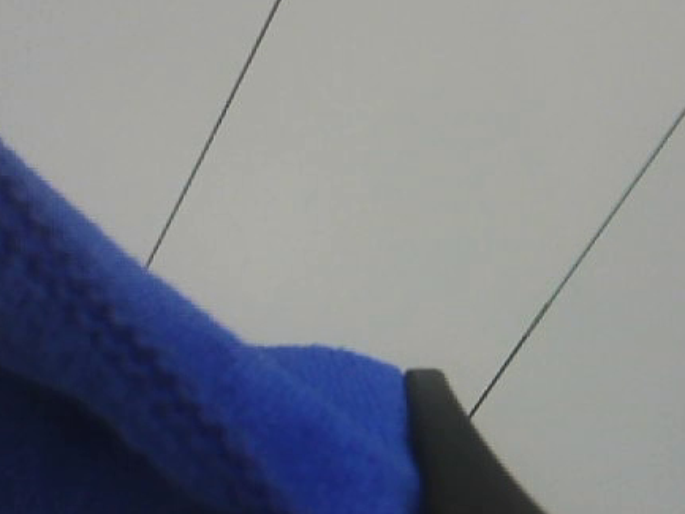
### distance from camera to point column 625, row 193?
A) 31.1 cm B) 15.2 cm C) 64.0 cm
C

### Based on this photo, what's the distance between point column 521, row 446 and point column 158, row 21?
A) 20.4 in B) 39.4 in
A

